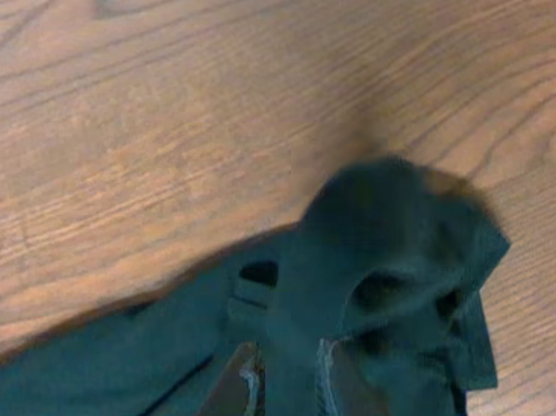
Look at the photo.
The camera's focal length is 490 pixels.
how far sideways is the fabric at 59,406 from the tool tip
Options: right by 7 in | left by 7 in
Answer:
left by 7 in
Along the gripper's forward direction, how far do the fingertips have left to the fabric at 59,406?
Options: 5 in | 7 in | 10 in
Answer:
7 in
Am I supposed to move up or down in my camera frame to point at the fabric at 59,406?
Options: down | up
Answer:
down
